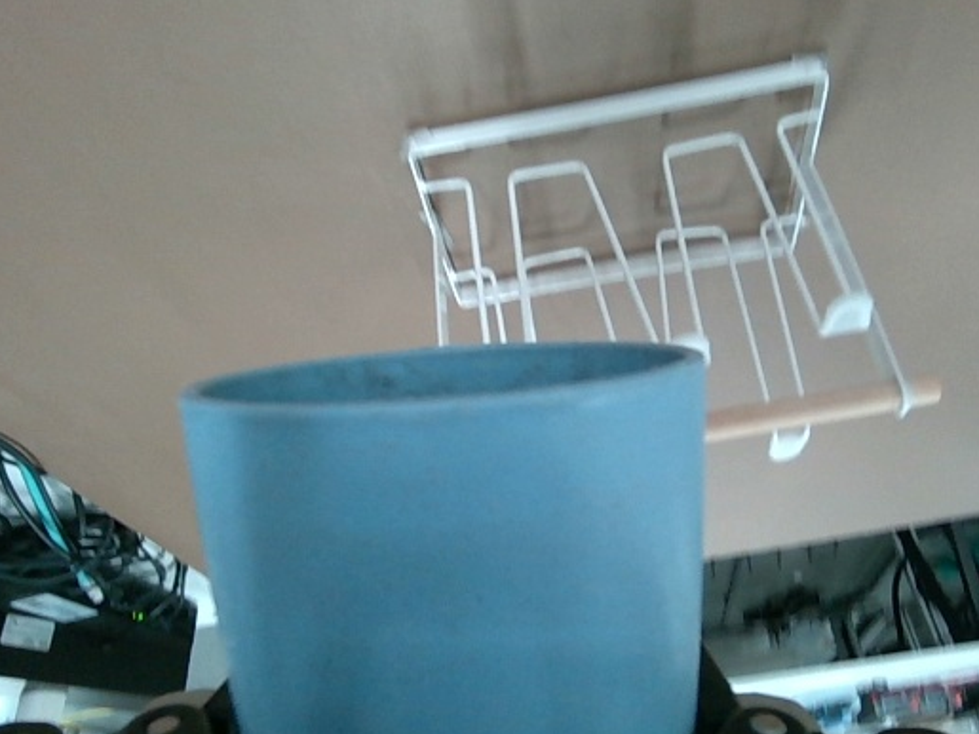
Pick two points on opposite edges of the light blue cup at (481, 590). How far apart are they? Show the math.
True span ~ 6.3 cm
Endpoints: (215, 590), (700, 590)
Span in the image = 700 - 215 = 485 px
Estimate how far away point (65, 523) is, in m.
0.698
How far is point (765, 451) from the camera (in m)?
0.759
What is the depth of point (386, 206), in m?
0.440
